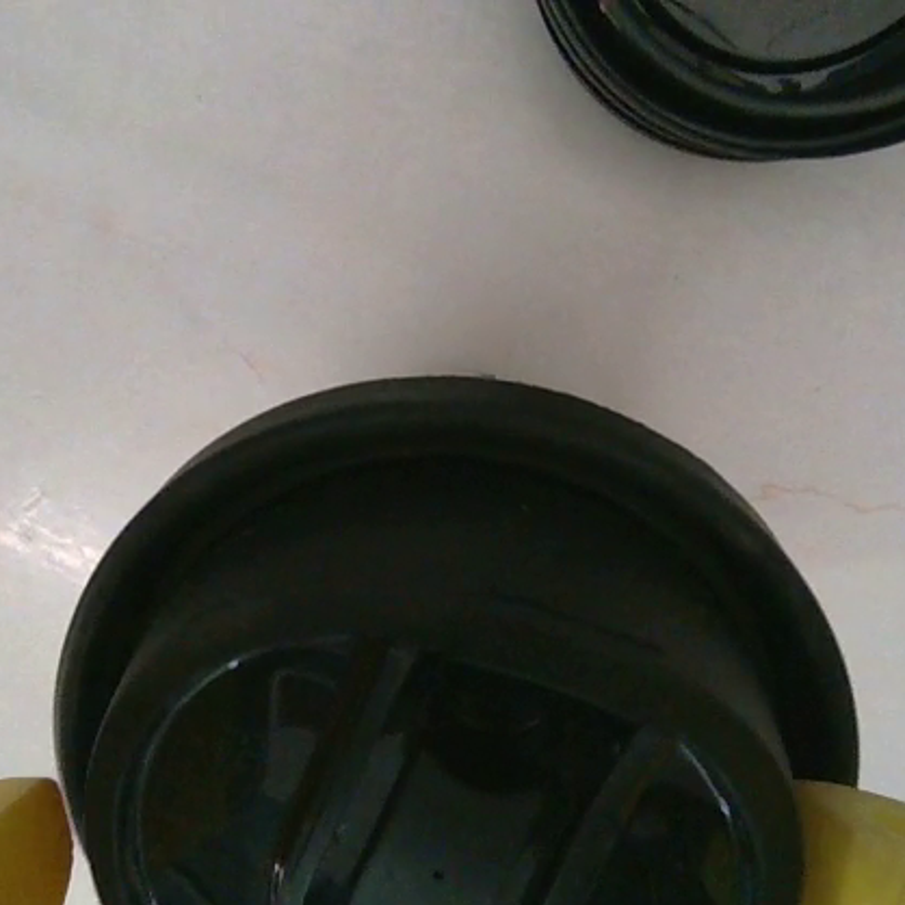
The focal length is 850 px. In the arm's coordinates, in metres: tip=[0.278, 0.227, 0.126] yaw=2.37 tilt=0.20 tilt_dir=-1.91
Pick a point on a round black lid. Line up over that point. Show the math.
Round black lid: pixel (444, 737)
Spot straight below the gripper: (419, 823)
Offset right in the picture ~ 0.003 m
Offset up in the picture ~ 0.018 m
Picture right, in the arm's axes = (cos(yaw), sin(yaw)) = (cos(2.37), sin(2.37)) = (-0.717, 0.697)
Picture up, in the arm's axes = (-sin(yaw), cos(yaw)) = (-0.697, -0.717)
Move = offset right * picture right + offset up * picture up = 0.003 * (-0.717, 0.697) + 0.018 * (-0.697, -0.717) = (-0.015, -0.011) m
New position = tip + move = (0.278, 0.227) + (-0.015, -0.011) = (0.263, 0.216) m
Distance to move = sqrt((-0.015)**2 + (-0.011)**2) = 0.019 m
Lined up to begin with (within 0.02 m)? 0.019 < 0.02, so yes
